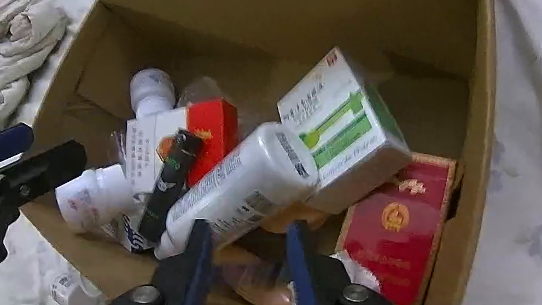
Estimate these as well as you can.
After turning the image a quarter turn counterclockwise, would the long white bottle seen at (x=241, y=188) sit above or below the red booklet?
below
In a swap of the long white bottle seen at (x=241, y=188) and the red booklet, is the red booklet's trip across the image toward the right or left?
left
